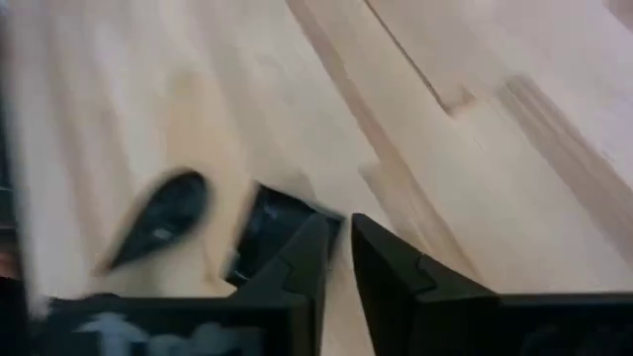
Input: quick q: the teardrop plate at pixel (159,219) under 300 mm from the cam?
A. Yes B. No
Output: A
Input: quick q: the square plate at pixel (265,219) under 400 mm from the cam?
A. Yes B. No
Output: A
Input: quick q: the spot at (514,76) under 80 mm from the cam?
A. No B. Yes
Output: A
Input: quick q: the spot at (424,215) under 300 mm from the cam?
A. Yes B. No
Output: A
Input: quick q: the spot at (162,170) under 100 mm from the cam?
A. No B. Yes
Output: A
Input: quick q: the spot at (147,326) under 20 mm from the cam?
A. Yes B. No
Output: B
